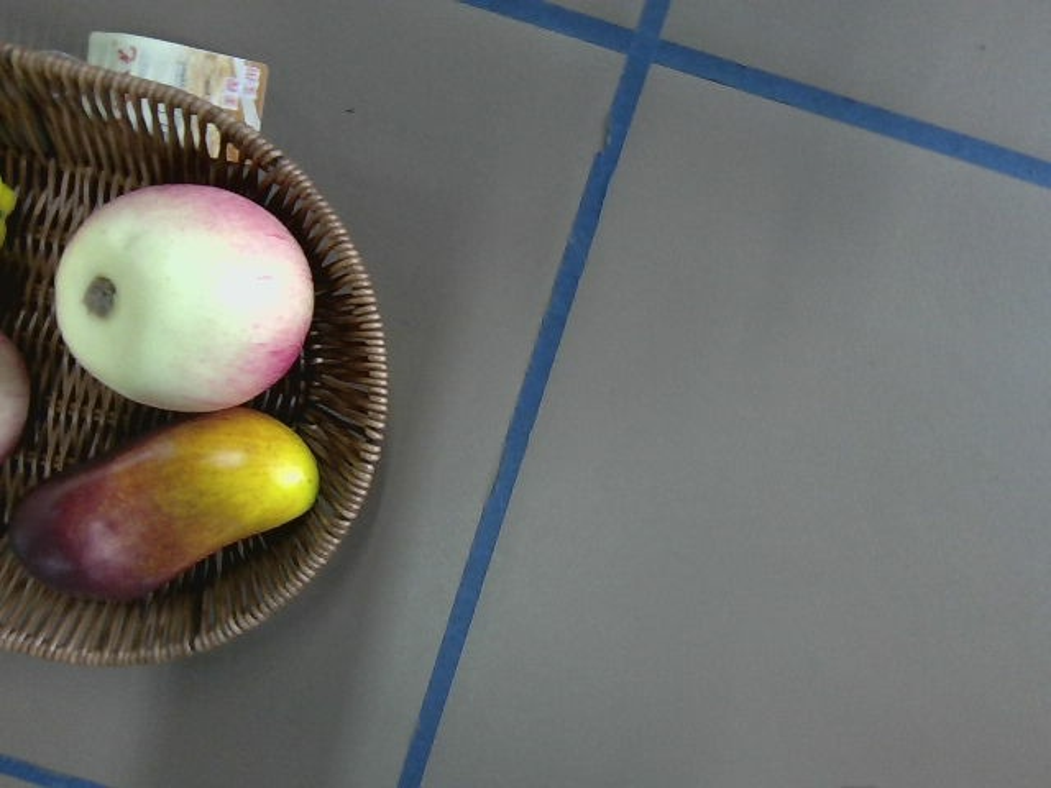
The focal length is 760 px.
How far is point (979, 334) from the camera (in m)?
0.326
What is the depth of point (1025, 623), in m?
0.342
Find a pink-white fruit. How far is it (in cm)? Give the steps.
Position in the image: (184, 286)
Endpoints: (183, 184), (183, 411)
Size in pixels = 411 - 184 = 227 px
True size ~ 8.0 cm
Depth = focal length * true size / size in pixels = 760 * 8.0 / 227 = 26.8 cm
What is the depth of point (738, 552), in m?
0.341
